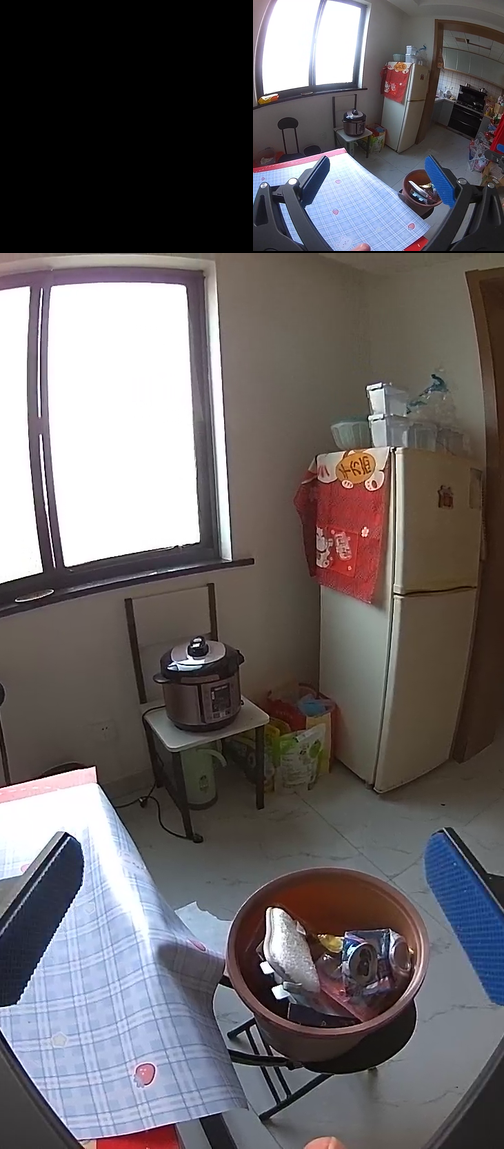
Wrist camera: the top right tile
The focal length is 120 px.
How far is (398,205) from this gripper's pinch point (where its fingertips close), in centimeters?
38.3

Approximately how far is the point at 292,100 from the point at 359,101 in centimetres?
94.2

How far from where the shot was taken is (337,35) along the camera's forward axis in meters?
1.197

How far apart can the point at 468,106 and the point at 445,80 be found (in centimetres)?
114.7

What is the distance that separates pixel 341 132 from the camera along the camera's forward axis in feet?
4.866

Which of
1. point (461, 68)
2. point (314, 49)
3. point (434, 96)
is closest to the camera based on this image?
point (314, 49)

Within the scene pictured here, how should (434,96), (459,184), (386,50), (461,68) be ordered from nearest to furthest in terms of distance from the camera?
(459,184) → (386,50) → (434,96) → (461,68)

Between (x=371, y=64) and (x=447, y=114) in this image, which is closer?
(x=371, y=64)

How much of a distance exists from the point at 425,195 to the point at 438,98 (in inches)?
109.62

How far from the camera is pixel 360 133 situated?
1417 millimetres

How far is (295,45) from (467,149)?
3.522 meters

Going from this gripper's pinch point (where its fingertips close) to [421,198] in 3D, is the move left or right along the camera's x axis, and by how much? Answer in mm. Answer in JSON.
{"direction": "right", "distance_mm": 215}

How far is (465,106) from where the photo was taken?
2.457m

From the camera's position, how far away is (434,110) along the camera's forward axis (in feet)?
8.917

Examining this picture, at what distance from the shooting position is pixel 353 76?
5.456ft

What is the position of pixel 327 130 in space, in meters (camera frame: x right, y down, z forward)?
(-0.698, 0.074, 1.532)

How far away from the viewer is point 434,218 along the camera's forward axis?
87.3 centimetres

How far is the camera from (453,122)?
9.171ft

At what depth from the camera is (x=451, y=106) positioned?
275.3 centimetres

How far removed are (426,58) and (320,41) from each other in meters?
1.471

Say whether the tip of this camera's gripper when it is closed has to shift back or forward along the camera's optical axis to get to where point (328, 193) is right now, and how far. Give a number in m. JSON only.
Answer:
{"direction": "forward", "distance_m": 0.294}

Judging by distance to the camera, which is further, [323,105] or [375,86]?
[375,86]

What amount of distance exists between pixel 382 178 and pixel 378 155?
0.467 meters

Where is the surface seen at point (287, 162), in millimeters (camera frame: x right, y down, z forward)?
(-532, 219, 520)

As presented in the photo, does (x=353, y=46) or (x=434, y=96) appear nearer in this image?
(x=353, y=46)

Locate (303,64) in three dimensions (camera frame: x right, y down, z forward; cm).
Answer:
(-90.1, -72.1, 107.0)

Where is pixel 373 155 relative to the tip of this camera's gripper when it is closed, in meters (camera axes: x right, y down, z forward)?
(-0.080, 0.426, 1.664)
